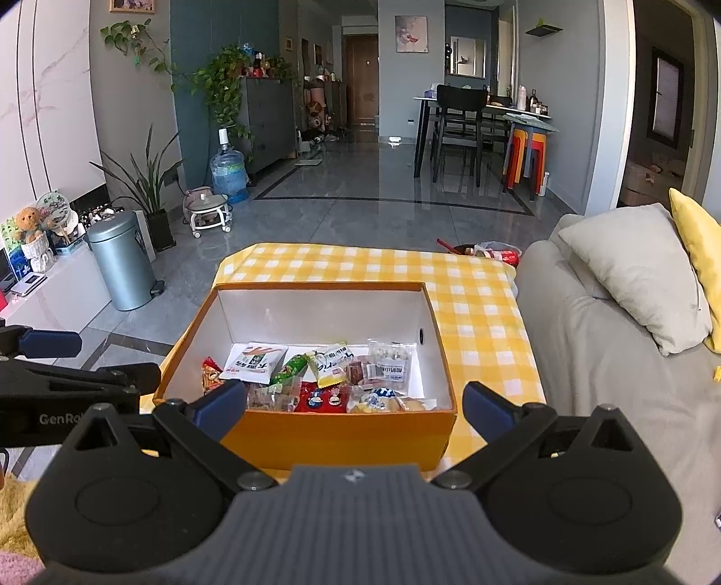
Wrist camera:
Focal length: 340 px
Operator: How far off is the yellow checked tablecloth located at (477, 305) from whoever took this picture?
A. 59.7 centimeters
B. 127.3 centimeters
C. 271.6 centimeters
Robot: A
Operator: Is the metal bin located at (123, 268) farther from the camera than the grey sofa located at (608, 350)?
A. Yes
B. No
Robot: A
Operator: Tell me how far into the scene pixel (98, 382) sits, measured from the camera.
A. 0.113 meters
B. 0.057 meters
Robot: A
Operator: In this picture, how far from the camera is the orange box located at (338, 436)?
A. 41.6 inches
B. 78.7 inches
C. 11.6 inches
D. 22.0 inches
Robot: C
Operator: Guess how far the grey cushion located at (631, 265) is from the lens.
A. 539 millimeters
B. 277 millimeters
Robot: A
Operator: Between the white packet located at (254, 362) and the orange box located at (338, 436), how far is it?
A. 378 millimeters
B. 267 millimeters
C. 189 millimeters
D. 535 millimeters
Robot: C
